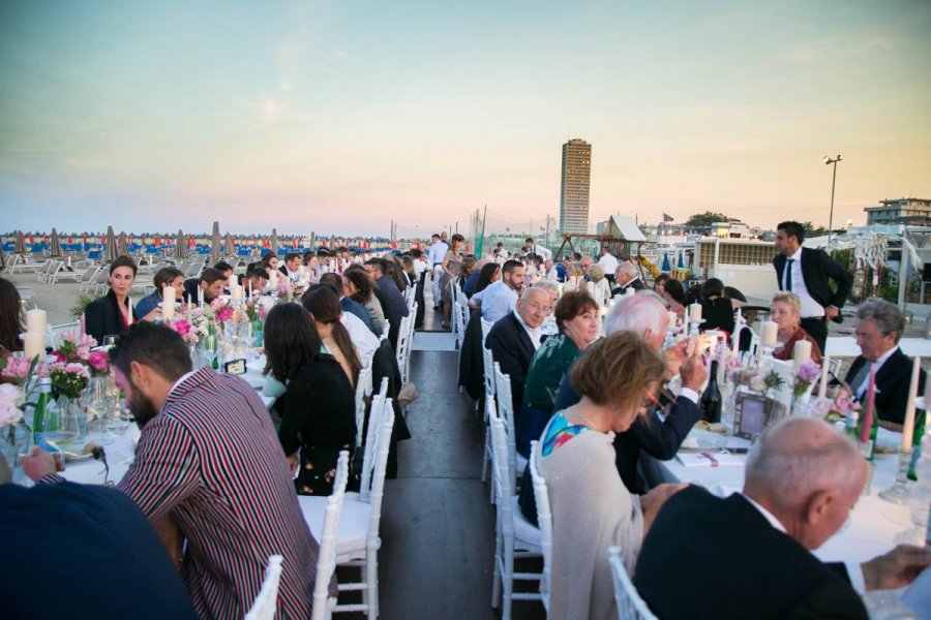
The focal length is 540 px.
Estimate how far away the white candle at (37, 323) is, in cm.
268.8
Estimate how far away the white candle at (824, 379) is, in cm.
241.4
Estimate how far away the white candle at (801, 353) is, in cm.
266.2
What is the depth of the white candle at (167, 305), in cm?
385.7
